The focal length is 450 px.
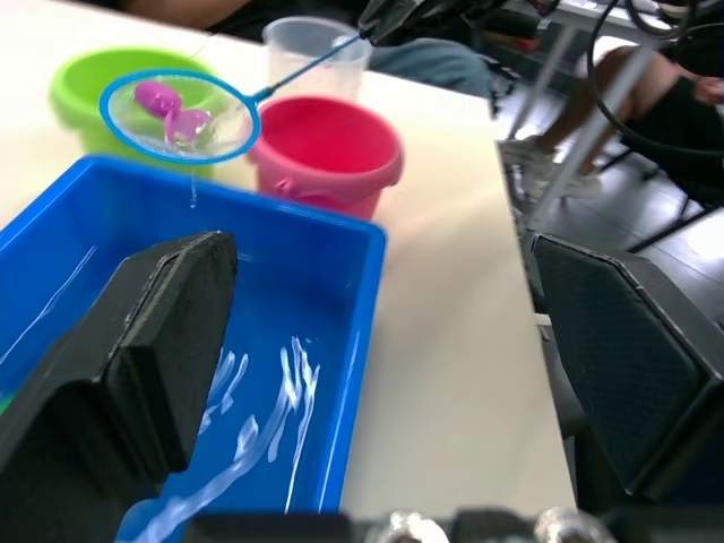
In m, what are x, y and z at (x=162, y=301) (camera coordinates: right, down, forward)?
(-0.028, 0.005, 0.063)

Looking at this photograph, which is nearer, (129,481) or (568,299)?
(129,481)

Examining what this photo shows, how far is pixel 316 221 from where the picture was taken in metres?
0.270

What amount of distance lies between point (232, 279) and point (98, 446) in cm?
4.5

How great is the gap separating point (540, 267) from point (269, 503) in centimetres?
18.0

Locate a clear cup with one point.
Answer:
[315,55]

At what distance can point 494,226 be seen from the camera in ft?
1.483

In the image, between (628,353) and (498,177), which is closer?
(628,353)

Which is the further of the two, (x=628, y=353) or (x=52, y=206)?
(x=52, y=206)

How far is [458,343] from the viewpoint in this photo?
330 mm

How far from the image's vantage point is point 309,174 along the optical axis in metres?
0.281

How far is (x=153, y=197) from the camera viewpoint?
0.896 ft

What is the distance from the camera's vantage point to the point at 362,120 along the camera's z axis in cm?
34.9

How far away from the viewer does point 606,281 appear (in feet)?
0.236

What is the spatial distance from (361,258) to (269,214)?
0.204ft

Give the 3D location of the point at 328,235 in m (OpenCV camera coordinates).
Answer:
(-0.020, -0.020, 0.274)

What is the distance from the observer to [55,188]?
0.247 m

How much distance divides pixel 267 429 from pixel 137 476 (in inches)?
7.17
